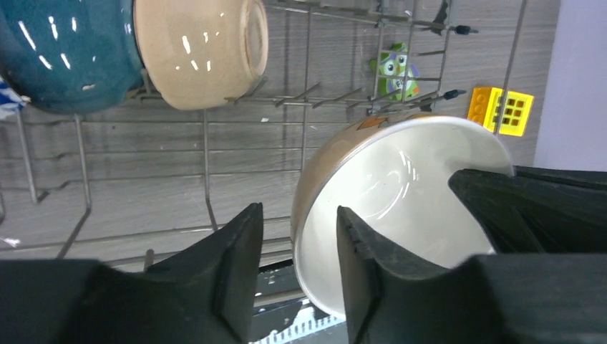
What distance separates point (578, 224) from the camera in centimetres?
11.6cm
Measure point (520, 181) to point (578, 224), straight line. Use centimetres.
2.7cm
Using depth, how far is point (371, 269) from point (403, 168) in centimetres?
10.9cm
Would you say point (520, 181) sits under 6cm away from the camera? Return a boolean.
False
